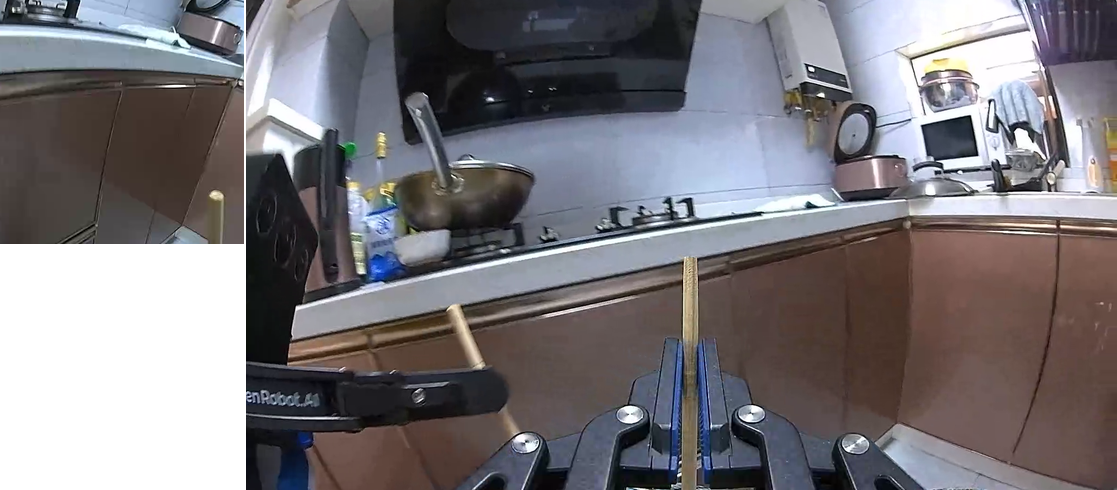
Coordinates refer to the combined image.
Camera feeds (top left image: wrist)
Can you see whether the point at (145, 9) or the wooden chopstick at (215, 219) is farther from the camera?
That's the point at (145, 9).

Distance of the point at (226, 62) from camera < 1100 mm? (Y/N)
Y

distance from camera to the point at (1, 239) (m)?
Estimated at 0.401 m.

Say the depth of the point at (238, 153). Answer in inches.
The depth is 38.6 in.

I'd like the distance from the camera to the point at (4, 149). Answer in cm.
It's about 36.1 cm away.

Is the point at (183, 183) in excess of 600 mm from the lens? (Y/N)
Y

